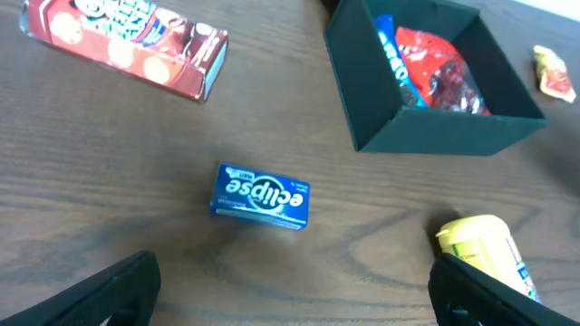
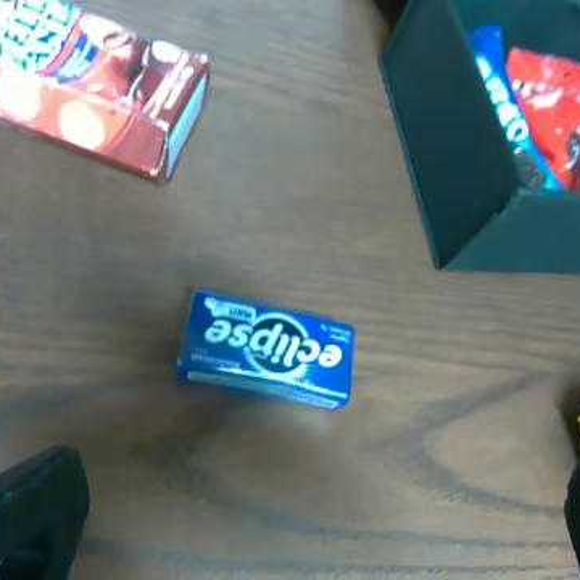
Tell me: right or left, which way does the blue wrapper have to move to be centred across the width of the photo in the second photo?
left
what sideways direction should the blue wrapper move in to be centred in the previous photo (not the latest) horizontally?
left
